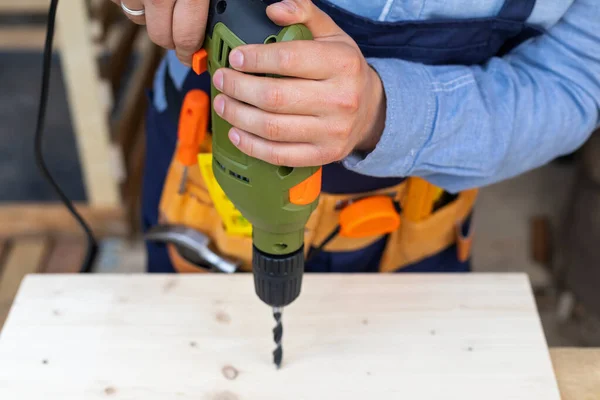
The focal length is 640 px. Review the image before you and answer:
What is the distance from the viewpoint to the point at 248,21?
1.70ft

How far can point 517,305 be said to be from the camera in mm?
752

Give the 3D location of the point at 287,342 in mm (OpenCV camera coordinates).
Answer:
(-14, 158, 705)

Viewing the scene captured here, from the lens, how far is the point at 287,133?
520mm

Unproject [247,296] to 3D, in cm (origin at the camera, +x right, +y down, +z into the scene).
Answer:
(-6, 12, 76)

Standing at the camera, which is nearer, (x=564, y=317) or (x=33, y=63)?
(x=564, y=317)

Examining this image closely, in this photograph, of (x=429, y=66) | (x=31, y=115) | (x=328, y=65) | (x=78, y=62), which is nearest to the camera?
(x=328, y=65)

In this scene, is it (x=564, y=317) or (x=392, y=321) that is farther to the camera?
(x=564, y=317)

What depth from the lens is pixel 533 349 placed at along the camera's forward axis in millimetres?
697

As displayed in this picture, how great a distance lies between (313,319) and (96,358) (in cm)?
24

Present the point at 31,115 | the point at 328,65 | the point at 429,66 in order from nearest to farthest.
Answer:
1. the point at 328,65
2. the point at 429,66
3. the point at 31,115

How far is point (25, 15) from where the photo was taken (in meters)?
2.49

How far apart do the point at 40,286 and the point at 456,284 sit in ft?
1.67

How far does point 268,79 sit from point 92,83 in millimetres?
1084

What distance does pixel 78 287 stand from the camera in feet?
2.52

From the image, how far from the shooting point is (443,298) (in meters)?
0.76

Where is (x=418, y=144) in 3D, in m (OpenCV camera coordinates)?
(0.12, -0.06, 0.63)

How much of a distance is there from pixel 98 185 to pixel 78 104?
272 mm

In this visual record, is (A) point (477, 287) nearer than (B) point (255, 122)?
No

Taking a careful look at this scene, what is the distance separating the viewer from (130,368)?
0.67m

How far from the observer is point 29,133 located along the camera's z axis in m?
2.04

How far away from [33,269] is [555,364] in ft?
4.55

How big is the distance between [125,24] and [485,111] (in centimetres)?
143
